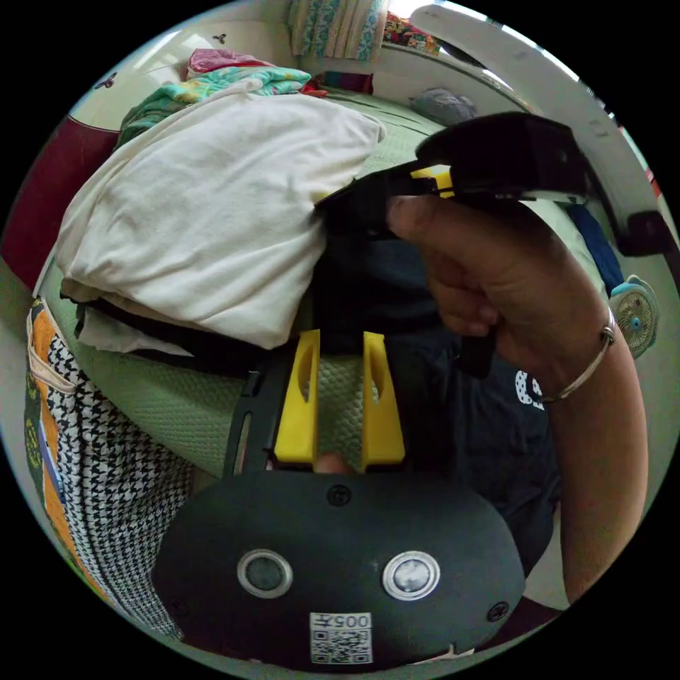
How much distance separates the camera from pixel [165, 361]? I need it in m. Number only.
0.163
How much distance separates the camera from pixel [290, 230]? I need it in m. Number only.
0.134
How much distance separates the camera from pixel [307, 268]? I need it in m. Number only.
0.141
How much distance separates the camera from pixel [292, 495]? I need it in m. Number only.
0.046
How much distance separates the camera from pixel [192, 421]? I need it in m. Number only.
0.166
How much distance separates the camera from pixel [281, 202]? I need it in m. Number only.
0.131
